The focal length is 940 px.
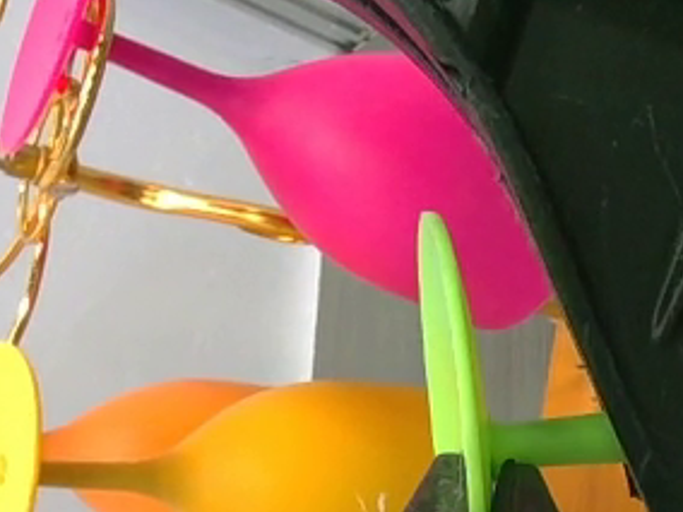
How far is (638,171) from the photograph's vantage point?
123mm

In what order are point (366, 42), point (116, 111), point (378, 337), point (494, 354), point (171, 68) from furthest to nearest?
point (366, 42)
point (116, 111)
point (378, 337)
point (494, 354)
point (171, 68)

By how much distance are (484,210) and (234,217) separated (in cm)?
10.8

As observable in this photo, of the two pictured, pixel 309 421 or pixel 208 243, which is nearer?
pixel 309 421

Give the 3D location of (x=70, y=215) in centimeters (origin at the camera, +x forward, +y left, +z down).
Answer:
(79.8, 21.1, -3.0)

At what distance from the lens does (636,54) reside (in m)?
0.12

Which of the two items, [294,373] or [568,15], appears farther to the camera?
[294,373]

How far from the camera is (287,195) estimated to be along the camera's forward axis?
0.998ft

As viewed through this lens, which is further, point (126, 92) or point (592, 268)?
point (126, 92)

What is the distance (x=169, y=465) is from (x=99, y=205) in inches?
20.93

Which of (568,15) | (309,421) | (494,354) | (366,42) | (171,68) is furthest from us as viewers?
(366,42)

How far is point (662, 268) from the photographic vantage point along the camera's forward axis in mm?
125

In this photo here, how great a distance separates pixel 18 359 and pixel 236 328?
569mm

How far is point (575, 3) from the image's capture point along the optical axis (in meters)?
0.12

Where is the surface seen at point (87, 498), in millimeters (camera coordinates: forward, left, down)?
(384, 100, 97)

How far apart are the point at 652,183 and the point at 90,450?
28.4 centimetres

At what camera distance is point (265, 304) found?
34.07 inches

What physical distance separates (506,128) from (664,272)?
29 mm

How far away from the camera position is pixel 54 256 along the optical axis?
0.78m

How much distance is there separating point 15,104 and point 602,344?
203 mm

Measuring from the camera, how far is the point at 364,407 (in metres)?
0.34

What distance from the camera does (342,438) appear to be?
1.058 feet

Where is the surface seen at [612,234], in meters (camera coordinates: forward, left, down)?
(0.125, -0.037, -0.003)
